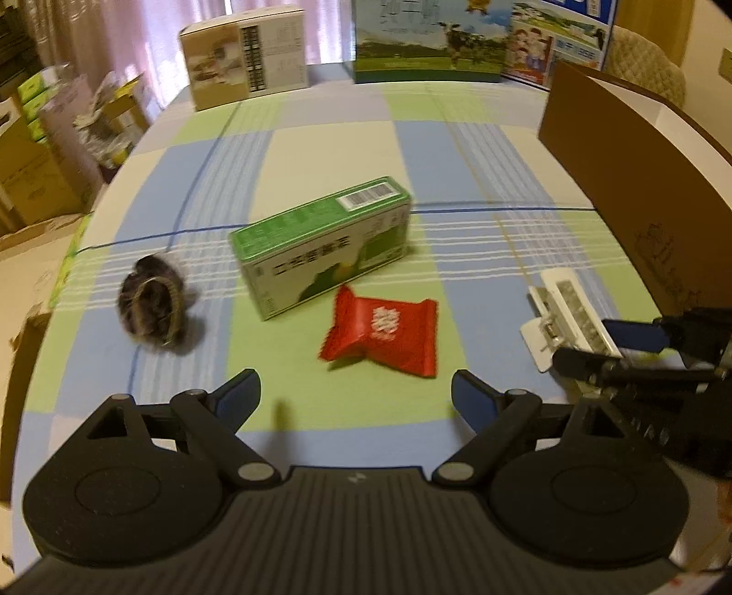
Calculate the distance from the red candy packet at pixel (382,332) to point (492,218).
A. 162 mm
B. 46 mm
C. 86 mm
A
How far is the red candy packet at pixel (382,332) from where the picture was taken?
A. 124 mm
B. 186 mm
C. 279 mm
B
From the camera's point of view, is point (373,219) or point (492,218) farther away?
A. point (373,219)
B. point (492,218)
B
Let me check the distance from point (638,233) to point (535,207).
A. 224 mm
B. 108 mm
B
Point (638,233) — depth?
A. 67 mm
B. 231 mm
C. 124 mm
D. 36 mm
B
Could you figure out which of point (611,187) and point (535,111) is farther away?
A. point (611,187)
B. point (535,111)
B
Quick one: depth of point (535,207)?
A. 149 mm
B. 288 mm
B
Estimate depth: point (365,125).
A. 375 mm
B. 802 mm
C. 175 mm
A
